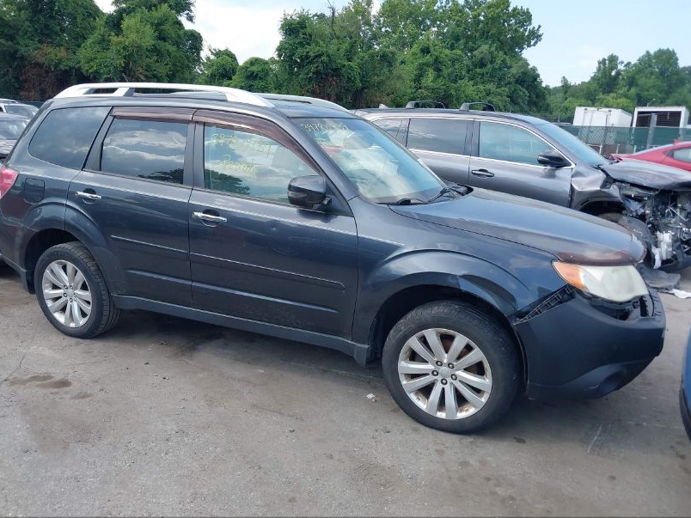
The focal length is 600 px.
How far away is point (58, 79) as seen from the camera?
29.3 m

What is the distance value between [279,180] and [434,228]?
108cm

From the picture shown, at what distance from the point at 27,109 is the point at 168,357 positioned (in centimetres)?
1694

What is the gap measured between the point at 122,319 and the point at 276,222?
2211 mm

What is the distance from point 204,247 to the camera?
13.1ft

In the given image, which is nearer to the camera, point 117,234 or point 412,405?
point 412,405

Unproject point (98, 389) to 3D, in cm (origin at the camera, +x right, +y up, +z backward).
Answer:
(-162, -85, -391)

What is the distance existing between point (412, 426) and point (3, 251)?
3.64 m

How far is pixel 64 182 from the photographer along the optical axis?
4.47 m

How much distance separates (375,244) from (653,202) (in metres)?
4.64

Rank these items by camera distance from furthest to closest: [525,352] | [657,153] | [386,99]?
[386,99] > [657,153] > [525,352]

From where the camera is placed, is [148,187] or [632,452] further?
[148,187]

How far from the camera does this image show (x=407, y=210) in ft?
11.9

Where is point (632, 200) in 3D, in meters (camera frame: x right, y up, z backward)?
(3.27, 0.66, -6.78)

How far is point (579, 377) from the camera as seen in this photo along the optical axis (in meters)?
3.20

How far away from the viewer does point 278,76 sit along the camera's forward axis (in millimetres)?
21984

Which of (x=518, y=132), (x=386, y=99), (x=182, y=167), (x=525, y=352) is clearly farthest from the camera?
(x=386, y=99)

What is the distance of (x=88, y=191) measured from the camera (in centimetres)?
436

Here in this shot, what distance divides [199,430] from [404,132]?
5.28 m

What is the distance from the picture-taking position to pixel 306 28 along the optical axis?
21.0 m

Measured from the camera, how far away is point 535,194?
6911 mm

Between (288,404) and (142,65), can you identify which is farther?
(142,65)

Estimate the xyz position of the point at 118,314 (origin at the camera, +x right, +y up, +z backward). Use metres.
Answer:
(-1.76, -0.43, -4.64)
